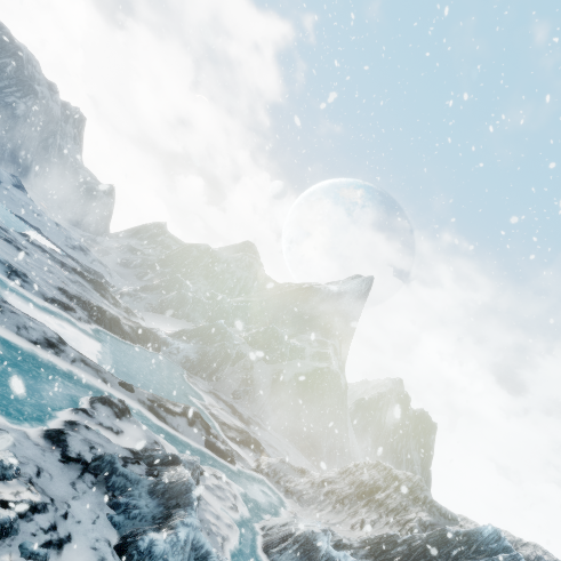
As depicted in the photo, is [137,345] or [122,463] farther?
[137,345]

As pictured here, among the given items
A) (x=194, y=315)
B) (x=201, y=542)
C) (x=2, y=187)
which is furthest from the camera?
(x=2, y=187)

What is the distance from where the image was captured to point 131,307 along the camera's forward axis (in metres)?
45.7

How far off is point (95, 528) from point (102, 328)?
805 inches

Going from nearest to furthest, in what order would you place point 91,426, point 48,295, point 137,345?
point 91,426, point 48,295, point 137,345

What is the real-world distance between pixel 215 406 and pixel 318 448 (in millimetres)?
17200

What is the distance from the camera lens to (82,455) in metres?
8.36

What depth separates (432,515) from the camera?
17.3 metres

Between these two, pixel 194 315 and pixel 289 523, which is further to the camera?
pixel 194 315

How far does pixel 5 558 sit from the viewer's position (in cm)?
502

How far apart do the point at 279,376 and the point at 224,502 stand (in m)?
31.7

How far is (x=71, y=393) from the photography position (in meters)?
12.8

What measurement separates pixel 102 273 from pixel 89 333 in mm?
44382

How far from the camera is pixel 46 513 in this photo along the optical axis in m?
6.10

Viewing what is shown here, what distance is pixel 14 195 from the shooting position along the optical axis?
6263 centimetres

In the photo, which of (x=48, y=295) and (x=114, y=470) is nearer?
(x=114, y=470)

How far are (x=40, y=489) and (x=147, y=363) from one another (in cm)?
2159

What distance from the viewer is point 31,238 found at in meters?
37.8

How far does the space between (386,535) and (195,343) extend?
29107 mm

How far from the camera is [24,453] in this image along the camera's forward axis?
24.4 feet

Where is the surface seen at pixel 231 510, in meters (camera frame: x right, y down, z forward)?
(-1.66, 7.90, 12.04)

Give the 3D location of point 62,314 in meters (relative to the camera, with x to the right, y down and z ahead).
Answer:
(-11.96, 2.04, 21.29)

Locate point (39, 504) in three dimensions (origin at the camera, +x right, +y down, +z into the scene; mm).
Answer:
(-3954, 3724, 6087)
